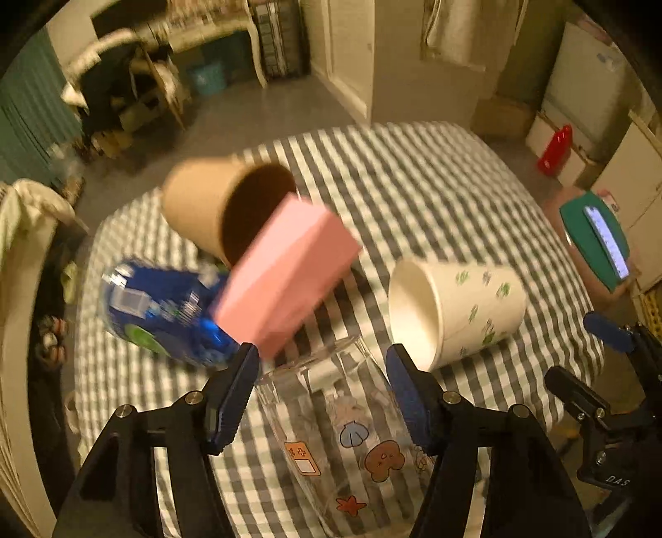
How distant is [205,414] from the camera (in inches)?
2.60

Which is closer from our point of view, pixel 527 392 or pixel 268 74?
pixel 527 392

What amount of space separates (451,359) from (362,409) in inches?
2.46

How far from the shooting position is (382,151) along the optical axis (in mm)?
260

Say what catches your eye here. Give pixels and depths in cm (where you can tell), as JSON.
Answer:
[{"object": "blue can", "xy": [166, 323], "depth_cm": 13.0}, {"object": "pink box", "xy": [286, 273], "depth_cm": 14.3}, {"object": "brown paper cup", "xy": [215, 207], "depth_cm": 13.9}, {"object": "clear glass cup", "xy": [348, 439]}]

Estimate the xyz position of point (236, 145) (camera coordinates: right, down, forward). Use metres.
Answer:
(-0.452, -0.733, 1.152)

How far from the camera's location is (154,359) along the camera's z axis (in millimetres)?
179

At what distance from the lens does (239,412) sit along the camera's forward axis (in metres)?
0.08

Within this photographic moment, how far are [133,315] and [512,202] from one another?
1.209 ft

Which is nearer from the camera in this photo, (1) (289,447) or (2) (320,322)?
(1) (289,447)

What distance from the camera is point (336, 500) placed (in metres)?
0.13

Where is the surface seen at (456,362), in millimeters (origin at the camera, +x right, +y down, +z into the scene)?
(99, 58, 161)

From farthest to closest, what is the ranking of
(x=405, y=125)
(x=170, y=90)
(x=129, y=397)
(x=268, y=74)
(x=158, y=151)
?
(x=268, y=74), (x=158, y=151), (x=170, y=90), (x=405, y=125), (x=129, y=397)

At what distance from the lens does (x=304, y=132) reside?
1149 mm

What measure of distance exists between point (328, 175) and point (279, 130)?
1.20m

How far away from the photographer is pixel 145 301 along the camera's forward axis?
13.2 cm

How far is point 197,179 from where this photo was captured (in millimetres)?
155
